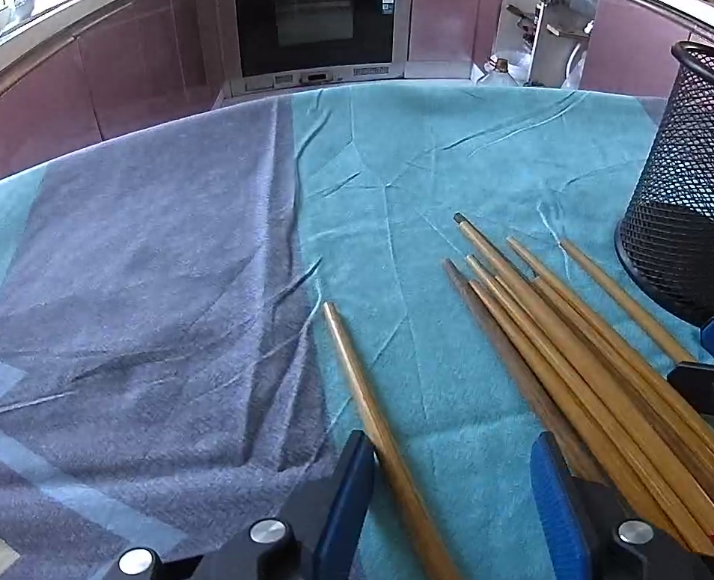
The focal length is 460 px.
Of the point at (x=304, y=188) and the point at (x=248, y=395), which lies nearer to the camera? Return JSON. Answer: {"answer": "point at (x=248, y=395)"}
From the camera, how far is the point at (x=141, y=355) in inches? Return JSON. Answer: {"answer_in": 6.0}
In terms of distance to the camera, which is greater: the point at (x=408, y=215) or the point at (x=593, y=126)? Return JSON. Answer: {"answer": "point at (x=593, y=126)"}
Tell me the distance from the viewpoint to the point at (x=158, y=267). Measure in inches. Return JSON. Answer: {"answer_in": 7.2}
